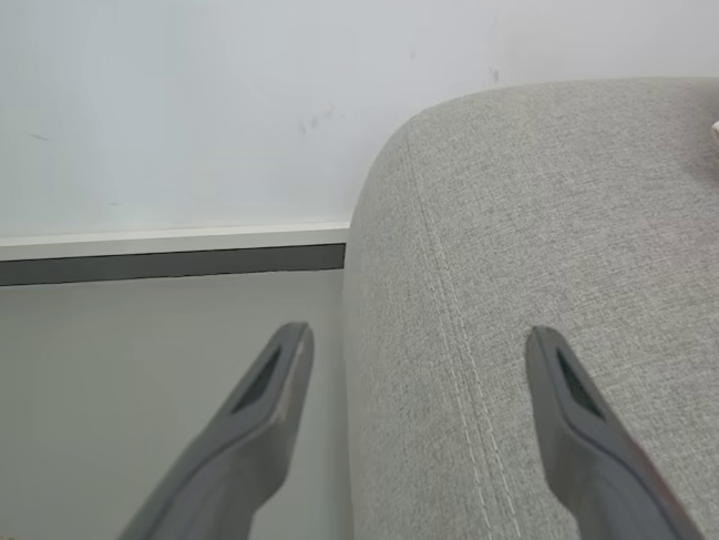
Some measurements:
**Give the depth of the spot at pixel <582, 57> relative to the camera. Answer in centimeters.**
58.1 centimeters

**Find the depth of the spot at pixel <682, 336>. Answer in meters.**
0.162 meters

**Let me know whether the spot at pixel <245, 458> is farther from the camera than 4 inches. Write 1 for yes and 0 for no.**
0

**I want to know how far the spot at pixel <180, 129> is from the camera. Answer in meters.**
0.621 meters

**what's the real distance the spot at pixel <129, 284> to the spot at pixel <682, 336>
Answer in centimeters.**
70.6 centimeters

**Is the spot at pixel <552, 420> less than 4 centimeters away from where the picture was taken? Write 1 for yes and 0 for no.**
0

